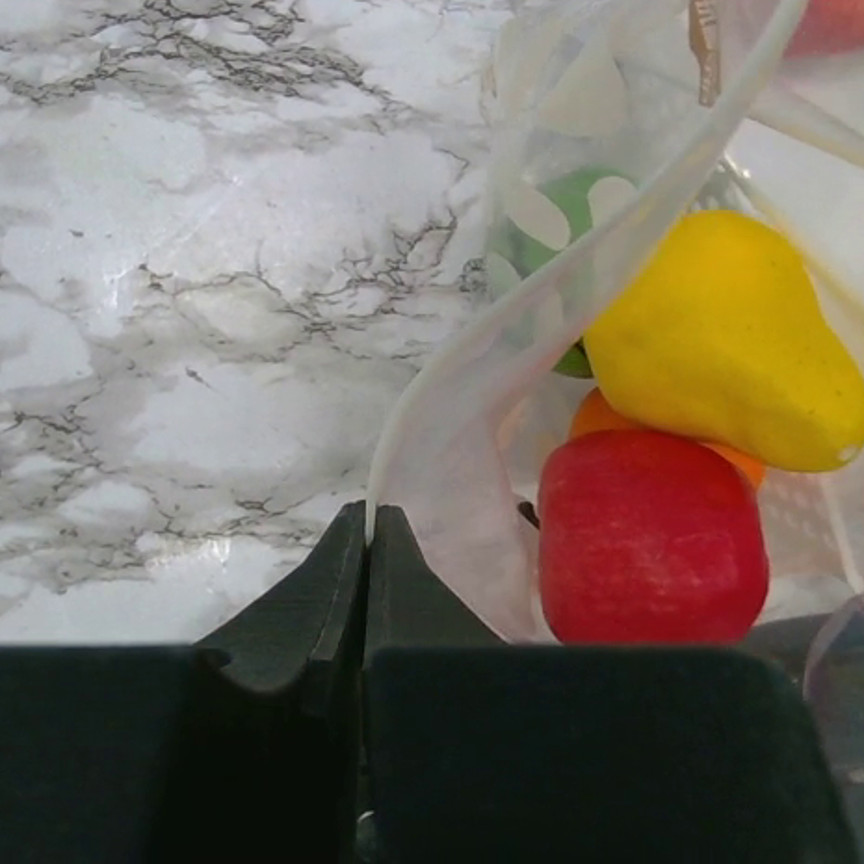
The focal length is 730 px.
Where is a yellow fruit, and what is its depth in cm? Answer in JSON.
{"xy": [718, 348], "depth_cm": 20.1}
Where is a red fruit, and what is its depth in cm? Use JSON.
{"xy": [651, 549], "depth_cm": 20.1}
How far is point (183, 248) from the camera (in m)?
0.34
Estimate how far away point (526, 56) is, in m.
0.34
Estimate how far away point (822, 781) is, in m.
0.03
